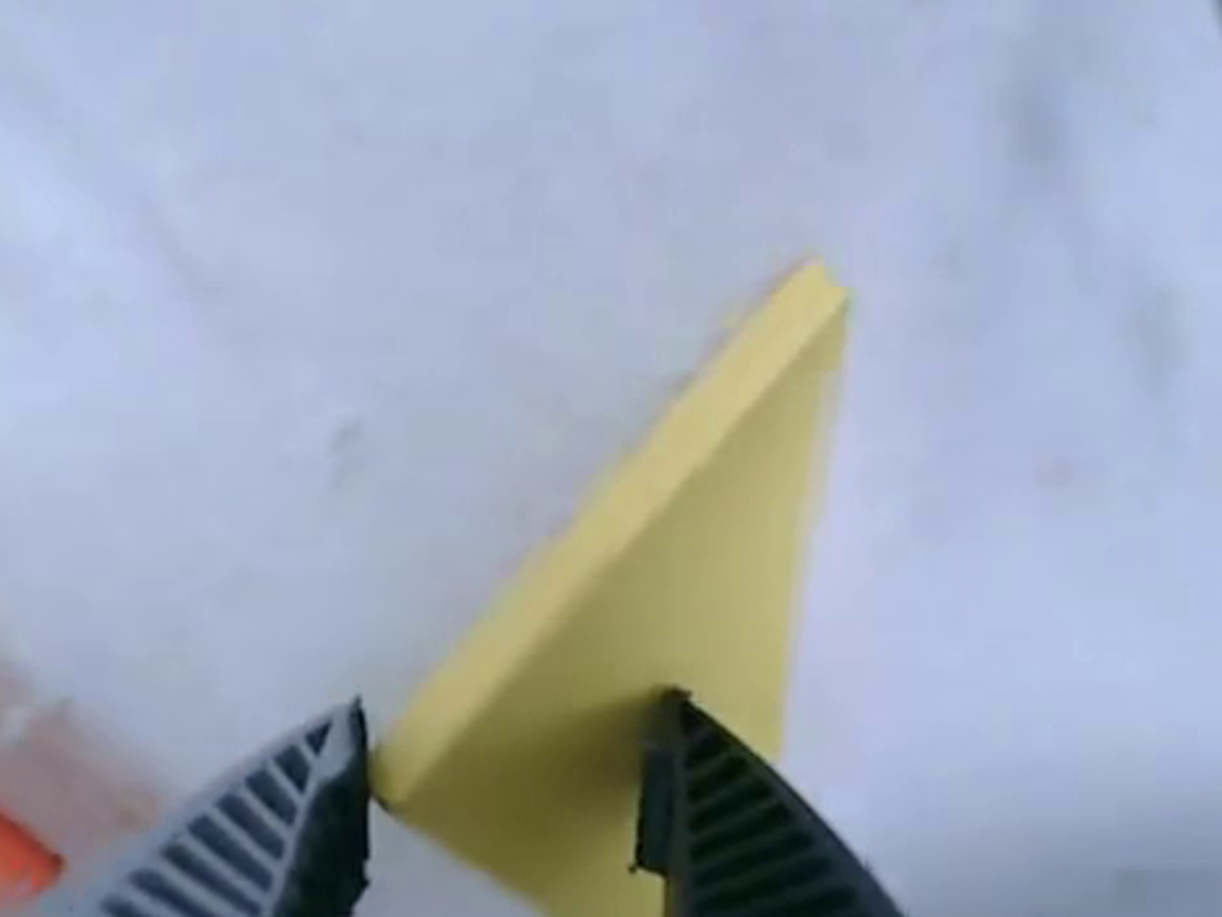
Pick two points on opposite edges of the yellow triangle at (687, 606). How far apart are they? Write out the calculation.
Actual size ~ 6.0 cm
Opposite edges: (506, 881), (832, 387)
Size in pixels = sqrt((832 - 506)**2 + (881 - 387)**2) = 592 px
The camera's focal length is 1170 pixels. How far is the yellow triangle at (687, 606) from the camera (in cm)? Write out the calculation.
Depth = focal length * actual size / size in pixels = 1170 * 6.0 / 592 = 11.9 cm
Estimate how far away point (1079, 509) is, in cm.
12.0
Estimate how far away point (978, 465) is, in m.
0.119
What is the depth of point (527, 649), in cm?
11.3
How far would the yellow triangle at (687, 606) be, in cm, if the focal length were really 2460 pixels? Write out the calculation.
Depth = focal length * actual size / size in pixels = 2460 * 6.0 / 592 = 24.9 cm
